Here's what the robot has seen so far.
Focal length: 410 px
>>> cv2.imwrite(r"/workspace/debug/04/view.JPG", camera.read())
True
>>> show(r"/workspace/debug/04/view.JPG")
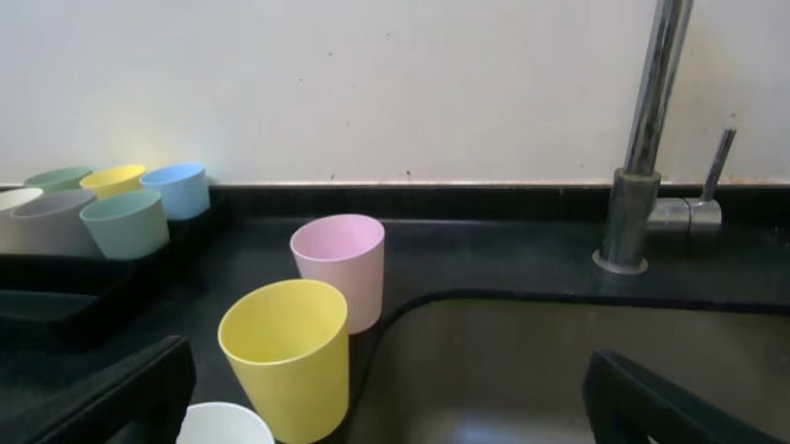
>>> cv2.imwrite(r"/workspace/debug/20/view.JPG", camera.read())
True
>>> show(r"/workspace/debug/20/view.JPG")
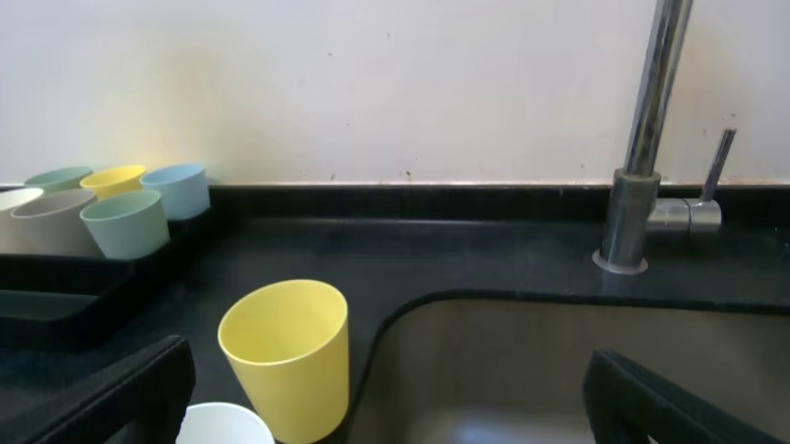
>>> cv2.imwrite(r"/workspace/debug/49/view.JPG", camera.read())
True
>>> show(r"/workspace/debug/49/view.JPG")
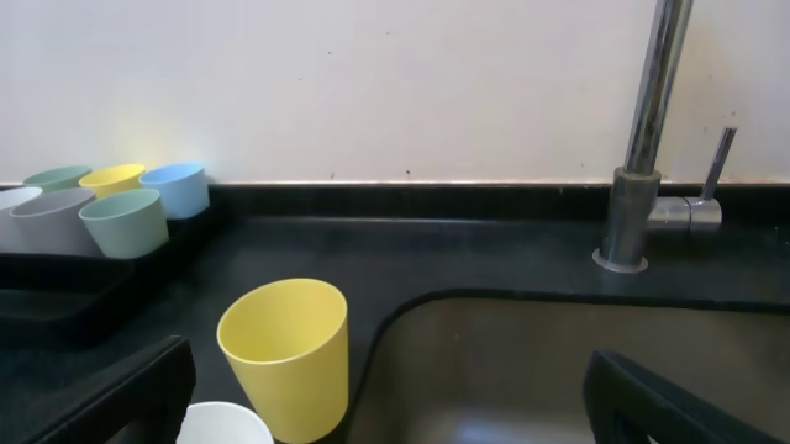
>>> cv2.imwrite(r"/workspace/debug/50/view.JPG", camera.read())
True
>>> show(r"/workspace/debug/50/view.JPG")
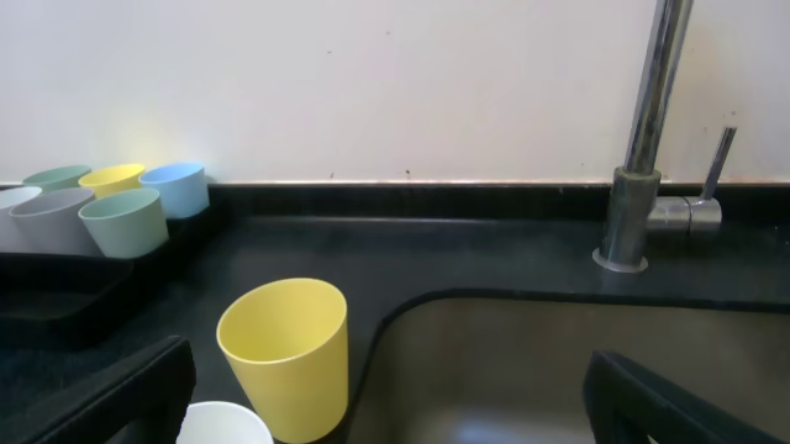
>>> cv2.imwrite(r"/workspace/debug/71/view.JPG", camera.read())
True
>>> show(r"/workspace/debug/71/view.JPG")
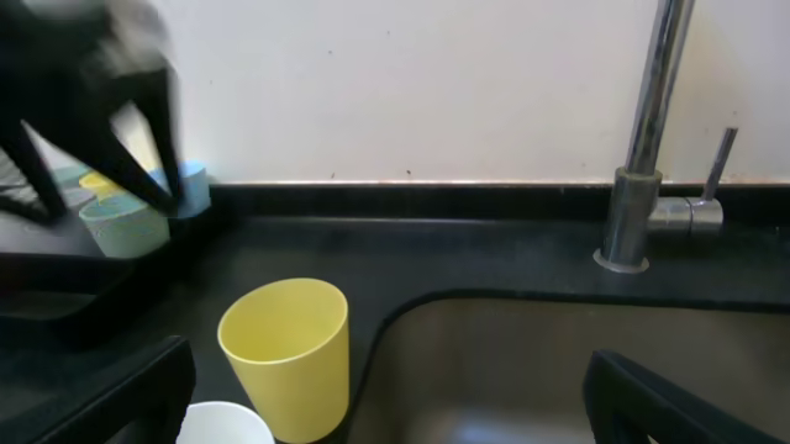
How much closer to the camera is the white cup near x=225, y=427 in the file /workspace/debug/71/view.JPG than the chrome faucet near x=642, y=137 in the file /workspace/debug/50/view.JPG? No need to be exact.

155 mm

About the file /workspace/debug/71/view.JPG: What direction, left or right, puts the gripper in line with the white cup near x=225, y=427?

Left

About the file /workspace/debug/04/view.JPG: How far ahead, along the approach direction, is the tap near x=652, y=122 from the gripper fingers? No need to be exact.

268 mm

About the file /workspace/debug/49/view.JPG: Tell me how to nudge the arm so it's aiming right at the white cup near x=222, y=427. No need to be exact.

Left 81 mm, down 98 mm

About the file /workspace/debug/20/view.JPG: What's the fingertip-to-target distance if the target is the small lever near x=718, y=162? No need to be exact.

372 mm

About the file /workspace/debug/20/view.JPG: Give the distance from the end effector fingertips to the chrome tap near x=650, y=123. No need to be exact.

341 mm

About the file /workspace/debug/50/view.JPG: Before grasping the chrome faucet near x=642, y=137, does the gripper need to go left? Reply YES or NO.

NO

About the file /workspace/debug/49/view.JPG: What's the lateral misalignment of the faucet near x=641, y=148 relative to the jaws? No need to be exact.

Right 209 mm

